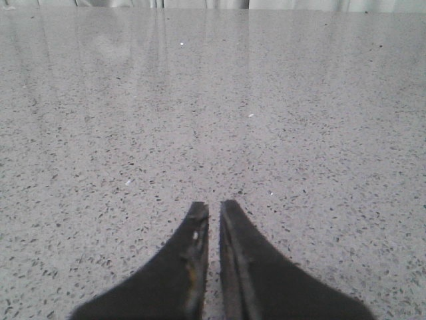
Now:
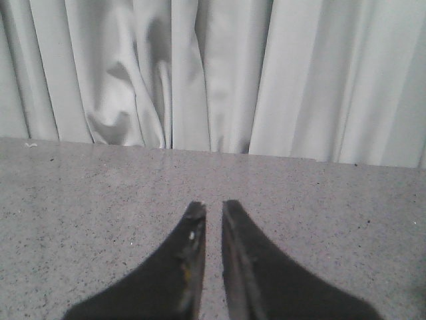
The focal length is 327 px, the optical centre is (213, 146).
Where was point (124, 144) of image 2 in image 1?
[110, 5]
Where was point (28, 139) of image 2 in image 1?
[5, 5]
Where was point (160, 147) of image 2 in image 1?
[151, 7]
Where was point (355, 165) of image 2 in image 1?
[366, 12]
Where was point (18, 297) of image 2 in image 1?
[6, 102]
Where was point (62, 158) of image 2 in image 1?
[43, 16]
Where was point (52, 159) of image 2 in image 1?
[32, 17]
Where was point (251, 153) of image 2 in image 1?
[251, 8]
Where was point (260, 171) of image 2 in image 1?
[262, 20]
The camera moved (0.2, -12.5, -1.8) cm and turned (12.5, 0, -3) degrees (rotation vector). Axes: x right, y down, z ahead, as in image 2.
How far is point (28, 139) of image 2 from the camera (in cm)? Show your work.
Same point in image 1: (5, 5)
Lens distortion: small
Corrected for the turn = (5, 5) rotated by (-12.5, 0, 3) degrees = (25, 74)
Shift in y = 74 - 139 = -65 px
Pixels from centre = 74 - 146 = -72 px
Depth = (focal length * move down - pixels from centre * move ahead) / shift = (327 * (-12.5) - (-72) * (-1.8)) / (-65) = (-4087.5 - 129.6) / (-65) = -4217.1 / (-65) = 64.9 cm
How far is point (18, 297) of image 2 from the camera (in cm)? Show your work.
Same point in image 1: (6, 102)
Lens distortion: small
Corrected for the turn = (6, 102) rotated by (-12.5, 0, 3) degrees = (9, 163)
Shift in y = 163 - 297 = -134 px
Pixels from centre = 163 - 146 = 17 px
Depth = (focal length * move down - pixels from centre * move ahead) / shift = (327 * (-12.5) - 17 * (-1.8)) / (-134) = (-4087.5 - (-30.6)) / (-134) = -4056.9 / (-134) = 30.3 cm
